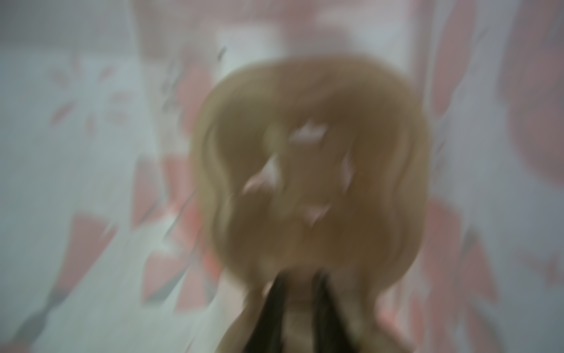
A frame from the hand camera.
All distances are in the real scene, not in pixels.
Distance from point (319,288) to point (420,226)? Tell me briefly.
It's about 51mm.
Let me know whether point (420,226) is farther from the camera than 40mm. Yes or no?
Yes.
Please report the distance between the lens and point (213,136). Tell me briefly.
Maybe 86mm.
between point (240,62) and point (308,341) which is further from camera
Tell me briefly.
Point (240,62) is deeper.
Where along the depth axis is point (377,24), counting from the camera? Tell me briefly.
Looks like 105mm.
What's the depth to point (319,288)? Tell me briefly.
That's 80mm.
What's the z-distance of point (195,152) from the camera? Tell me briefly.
It's about 86mm away.
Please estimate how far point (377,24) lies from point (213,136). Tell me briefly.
Around 101mm, point to point.
